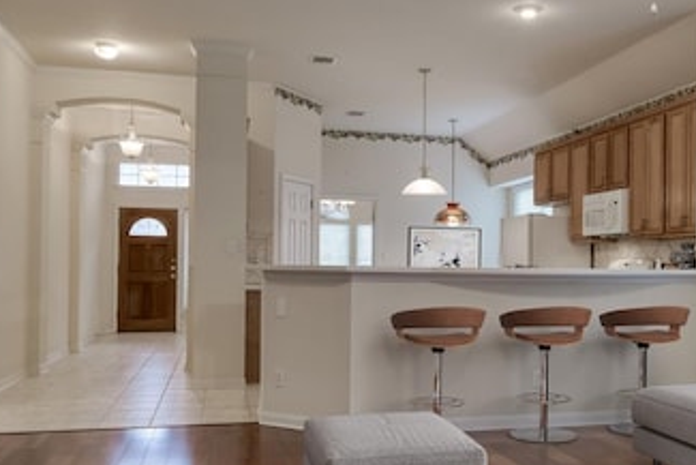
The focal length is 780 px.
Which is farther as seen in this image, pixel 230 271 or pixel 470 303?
pixel 230 271

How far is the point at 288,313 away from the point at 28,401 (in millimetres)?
2472

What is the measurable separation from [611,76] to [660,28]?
1.12m

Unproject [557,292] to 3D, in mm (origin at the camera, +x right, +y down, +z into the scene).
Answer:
(1471, 419, 5307)

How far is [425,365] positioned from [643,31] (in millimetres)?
3168

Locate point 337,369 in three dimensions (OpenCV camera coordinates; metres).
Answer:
(-0.06, 0.91, 5.16)

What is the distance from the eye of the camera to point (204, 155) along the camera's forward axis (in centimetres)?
684

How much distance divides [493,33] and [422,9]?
0.79 metres

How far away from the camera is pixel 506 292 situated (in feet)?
17.3

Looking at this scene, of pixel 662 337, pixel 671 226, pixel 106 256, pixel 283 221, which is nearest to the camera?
pixel 662 337

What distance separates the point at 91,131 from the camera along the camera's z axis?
9.96 metres

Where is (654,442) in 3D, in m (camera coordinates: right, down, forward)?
(1.56, 1.07, 3.77)

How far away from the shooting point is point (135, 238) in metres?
12.8

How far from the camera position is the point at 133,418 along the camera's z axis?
5633 mm

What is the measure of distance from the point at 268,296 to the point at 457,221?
4732 millimetres

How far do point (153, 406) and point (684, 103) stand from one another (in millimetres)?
4881

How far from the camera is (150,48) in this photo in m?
7.11

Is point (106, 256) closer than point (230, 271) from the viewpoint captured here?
No

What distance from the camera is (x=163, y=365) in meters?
8.57

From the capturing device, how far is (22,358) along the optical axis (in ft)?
25.3

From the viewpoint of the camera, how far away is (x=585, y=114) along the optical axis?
807 centimetres

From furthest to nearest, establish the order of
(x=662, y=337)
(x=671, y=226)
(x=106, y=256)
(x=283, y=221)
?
(x=106, y=256) > (x=283, y=221) > (x=671, y=226) > (x=662, y=337)

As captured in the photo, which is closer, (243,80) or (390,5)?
(390,5)
